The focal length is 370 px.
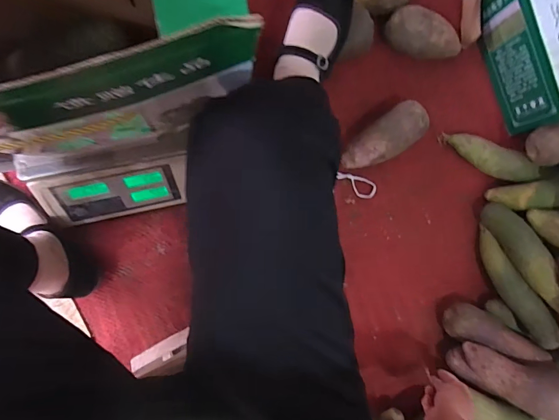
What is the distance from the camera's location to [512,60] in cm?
65.1

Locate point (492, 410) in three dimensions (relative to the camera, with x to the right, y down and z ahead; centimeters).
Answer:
(37.0, 34.8, 62.7)

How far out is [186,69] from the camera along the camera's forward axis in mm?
272

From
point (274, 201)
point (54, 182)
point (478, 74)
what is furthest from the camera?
point (478, 74)

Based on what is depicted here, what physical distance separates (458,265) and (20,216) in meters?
0.762

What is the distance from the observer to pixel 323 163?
27.2cm

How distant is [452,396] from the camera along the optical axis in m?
0.534

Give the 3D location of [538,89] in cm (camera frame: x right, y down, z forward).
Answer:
(42.9, -19.8, 62.1)

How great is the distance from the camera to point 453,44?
0.656 metres

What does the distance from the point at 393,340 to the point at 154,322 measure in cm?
44.1

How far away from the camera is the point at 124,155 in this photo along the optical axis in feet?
1.817

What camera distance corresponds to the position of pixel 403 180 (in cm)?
68.9

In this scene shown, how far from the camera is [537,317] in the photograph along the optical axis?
24.98 inches

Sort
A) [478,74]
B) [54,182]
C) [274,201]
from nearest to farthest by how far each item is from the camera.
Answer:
[274,201], [54,182], [478,74]

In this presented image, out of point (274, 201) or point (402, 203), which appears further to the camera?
point (402, 203)

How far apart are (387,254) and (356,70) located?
0.340m

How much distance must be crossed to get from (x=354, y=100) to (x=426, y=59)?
140 millimetres

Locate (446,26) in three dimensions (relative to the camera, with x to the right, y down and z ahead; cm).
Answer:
(28.3, -30.9, 64.4)

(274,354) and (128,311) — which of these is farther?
(128,311)

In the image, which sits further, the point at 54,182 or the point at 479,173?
the point at 479,173

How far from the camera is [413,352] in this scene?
2.248 ft

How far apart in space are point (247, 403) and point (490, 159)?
0.605m

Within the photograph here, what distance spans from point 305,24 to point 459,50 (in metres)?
0.301
